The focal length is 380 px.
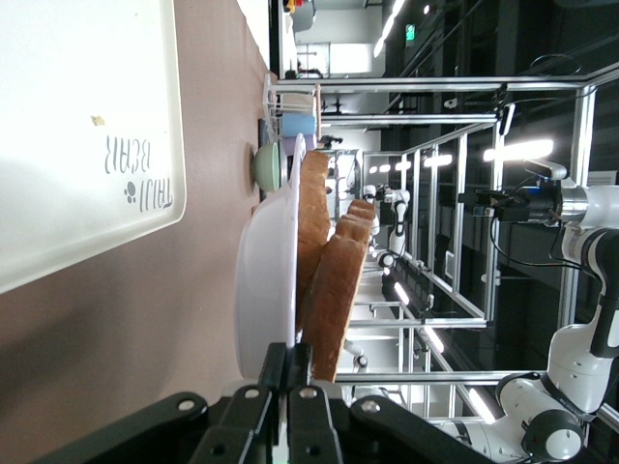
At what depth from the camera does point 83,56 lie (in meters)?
0.263

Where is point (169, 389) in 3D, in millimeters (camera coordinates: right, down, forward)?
(-158, 169, 411)

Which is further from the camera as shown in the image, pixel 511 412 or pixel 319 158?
pixel 511 412

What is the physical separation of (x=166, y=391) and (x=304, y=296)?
0.300 m

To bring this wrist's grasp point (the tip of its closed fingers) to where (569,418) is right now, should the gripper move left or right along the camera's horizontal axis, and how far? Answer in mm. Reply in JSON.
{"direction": "right", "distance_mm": 530}

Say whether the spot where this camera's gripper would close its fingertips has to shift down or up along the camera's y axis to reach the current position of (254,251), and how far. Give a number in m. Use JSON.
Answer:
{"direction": "up", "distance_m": 0.055}

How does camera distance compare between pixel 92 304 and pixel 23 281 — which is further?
pixel 92 304

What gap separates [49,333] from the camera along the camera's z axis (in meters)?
0.229

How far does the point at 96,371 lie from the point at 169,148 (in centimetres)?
24.1

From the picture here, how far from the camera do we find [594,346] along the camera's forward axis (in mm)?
744

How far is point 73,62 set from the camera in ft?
0.822

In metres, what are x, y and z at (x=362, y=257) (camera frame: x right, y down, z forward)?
(0.025, 0.011, 0.188)

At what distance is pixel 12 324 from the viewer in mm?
201

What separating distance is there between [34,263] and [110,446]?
169 mm

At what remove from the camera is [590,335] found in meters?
0.761

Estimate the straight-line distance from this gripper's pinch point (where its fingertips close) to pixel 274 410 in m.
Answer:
0.038

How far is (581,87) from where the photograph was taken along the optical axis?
134.3 centimetres

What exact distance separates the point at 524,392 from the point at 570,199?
44.3 centimetres

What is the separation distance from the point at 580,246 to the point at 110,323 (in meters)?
0.822

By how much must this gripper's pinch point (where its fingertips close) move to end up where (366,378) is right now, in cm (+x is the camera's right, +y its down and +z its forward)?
(23.8, 54.4, 142.8)

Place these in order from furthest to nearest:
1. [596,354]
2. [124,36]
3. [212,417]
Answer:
1. [596,354]
2. [124,36]
3. [212,417]

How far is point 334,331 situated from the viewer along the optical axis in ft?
0.566

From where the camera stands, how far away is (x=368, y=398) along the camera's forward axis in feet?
0.366

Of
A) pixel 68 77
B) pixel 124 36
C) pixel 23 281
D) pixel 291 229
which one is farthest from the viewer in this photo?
pixel 124 36

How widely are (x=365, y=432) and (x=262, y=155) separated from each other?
0.904m

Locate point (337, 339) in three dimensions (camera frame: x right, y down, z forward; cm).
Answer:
(1.1, 4.8, 17.2)
